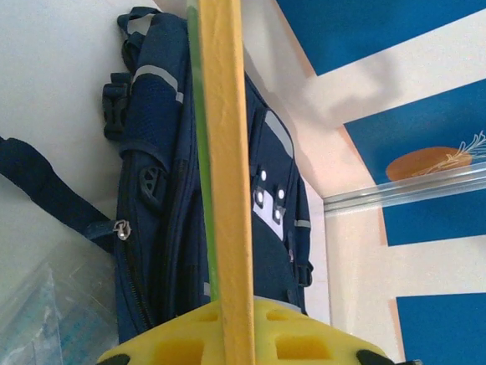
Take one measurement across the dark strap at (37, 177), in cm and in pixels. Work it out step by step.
True size ≈ 2.5 cm
Edges: (26, 194), (47, 162)
Size in pixels = √((47 - 26)² + (194 - 162)²) = 38 px
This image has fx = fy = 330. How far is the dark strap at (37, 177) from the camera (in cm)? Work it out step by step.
Depth = focal length × true size / size in pixels = 330 × 2.5 / 38 = 21.7 cm
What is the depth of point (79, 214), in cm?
24.7
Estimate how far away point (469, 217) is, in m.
0.67
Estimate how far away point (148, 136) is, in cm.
26.2
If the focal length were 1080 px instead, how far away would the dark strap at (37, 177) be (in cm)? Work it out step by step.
Depth = focal length × true size / size in pixels = 1080 × 2.5 / 38 = 71.1 cm
